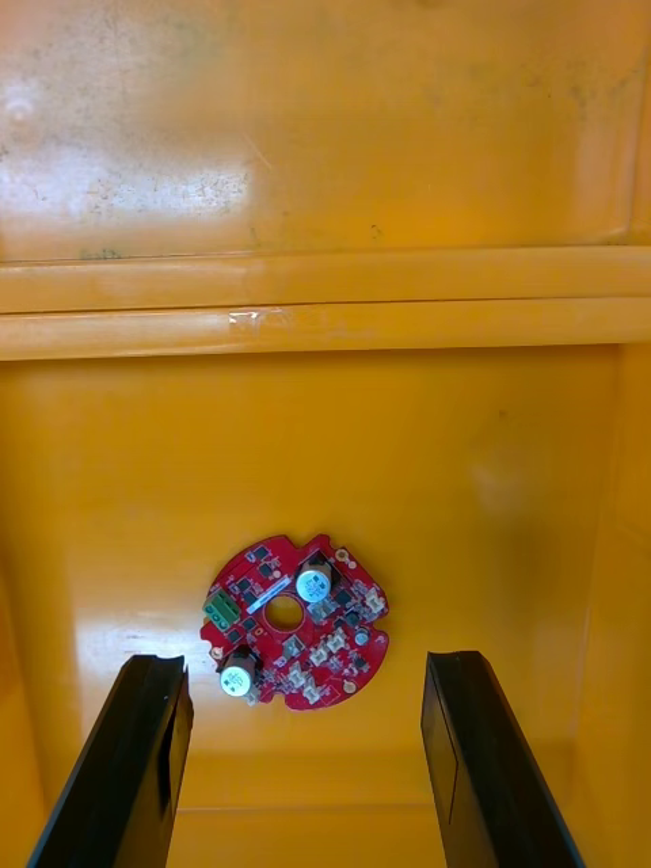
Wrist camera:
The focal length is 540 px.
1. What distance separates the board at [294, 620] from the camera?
Somewhere near 0.265 m.
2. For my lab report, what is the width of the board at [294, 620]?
Looks like 0.091 m.
